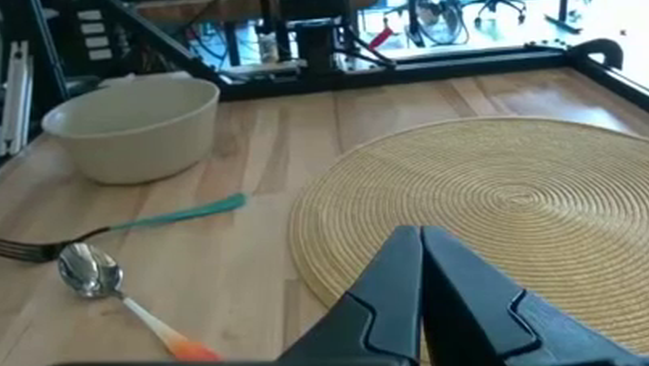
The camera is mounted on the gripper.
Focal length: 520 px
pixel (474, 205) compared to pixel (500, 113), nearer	Pixel (474, 205)
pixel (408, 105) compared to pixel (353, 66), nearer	Pixel (408, 105)
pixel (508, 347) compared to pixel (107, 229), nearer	Pixel (508, 347)
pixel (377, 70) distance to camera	73.9 cm
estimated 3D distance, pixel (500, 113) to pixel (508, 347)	58.1 cm
